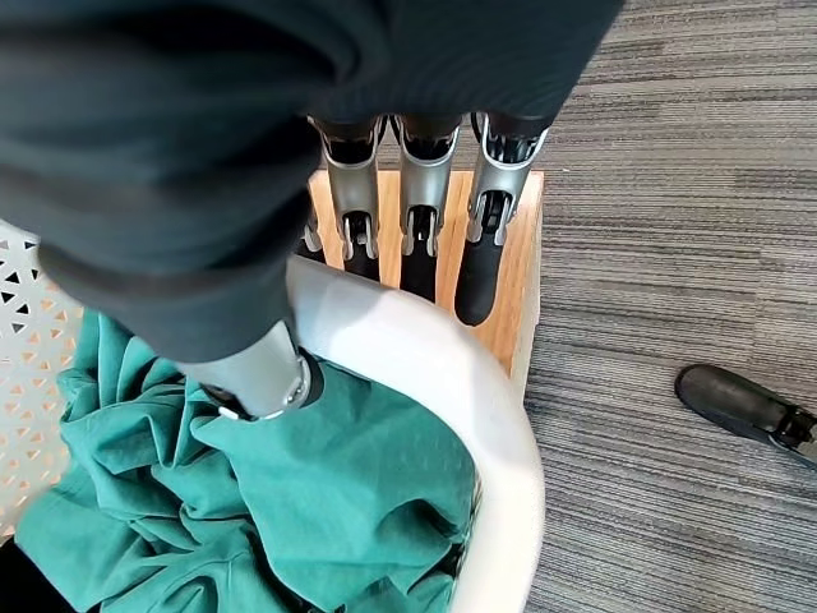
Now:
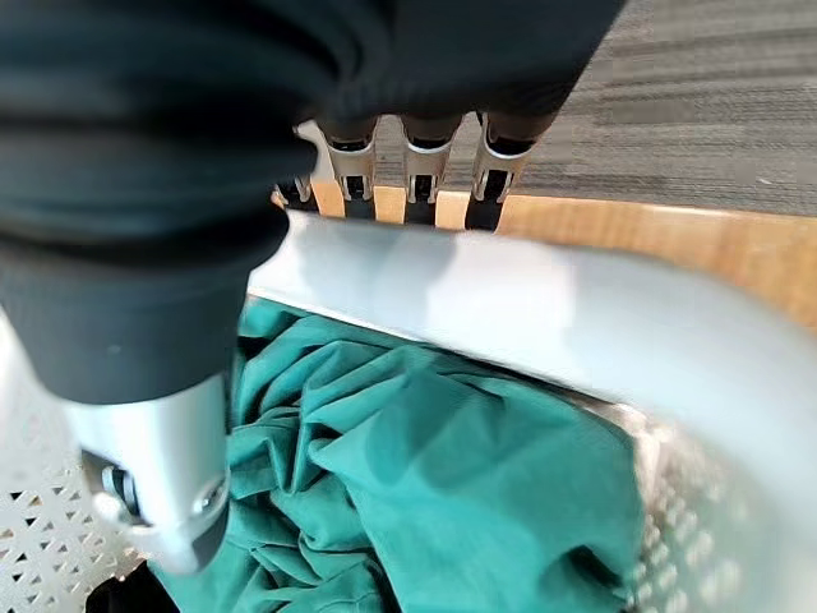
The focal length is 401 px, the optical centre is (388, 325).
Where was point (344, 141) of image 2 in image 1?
on the gripper
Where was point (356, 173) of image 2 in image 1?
on the gripper
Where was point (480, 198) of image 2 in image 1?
on the gripper
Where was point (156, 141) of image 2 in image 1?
on the gripper
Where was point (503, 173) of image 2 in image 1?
on the gripper
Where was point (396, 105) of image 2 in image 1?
on the gripper
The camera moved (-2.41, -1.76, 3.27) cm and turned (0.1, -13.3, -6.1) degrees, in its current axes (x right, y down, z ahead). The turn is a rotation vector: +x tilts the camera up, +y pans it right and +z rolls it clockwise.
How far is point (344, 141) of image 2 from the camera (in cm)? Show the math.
Same point in image 1: it moves with the camera, so can't triangulate
Depth ≈ 10.8 cm
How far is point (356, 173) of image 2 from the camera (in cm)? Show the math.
Same point in image 1: it moves with the camera, so can't triangulate
Depth ≈ 12.4 cm
